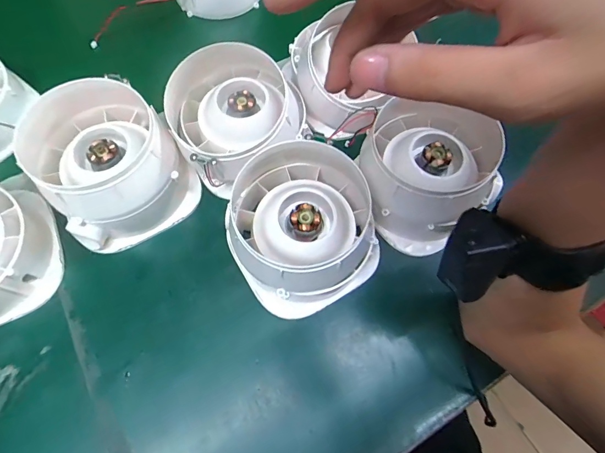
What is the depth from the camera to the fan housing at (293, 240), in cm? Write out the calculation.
Edge pixels: (299, 140), (299, 319)
Actual span parallel to the image plane ≈ 16.6 cm
Span in pixels = 319 - 140 = 179 px
Focal length ≈ 370 px
Distance = focal length * actual span / span in pixels = 370 * 16.6 / 179 = 34.3 cm
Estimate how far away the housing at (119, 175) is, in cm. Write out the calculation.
Edge pixels: (51, 88), (155, 234)
Actual span parallel to the image plane ≈ 17.7 cm
Span in pixels = sqrt((155 - 51)^2 + (234 - 88)^2) = 179 px
Distance = focal length * actual span / span in pixels = 370 * 17.7 / 179 = 36.6 cm
